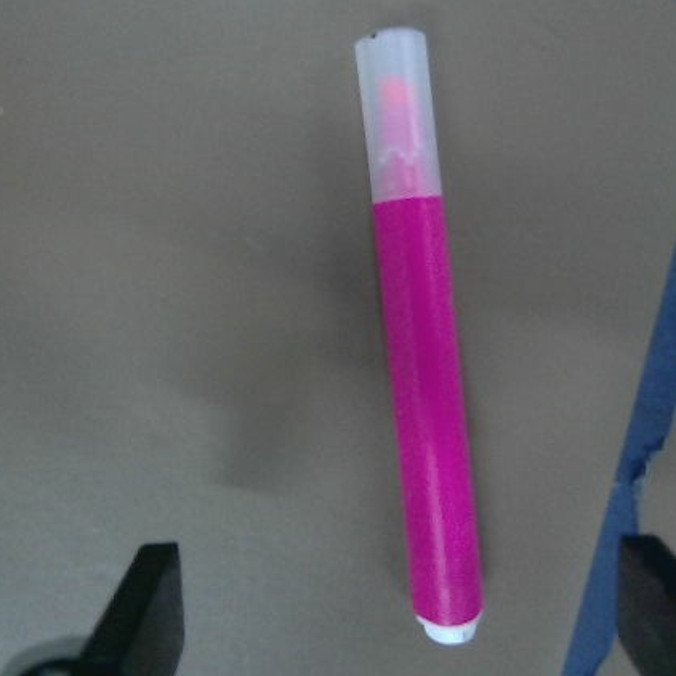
Q1. How far does the pink pen at pixel (x=412, y=250) sit from the gripper fingertips, in inches?
A1. 2.6 inches

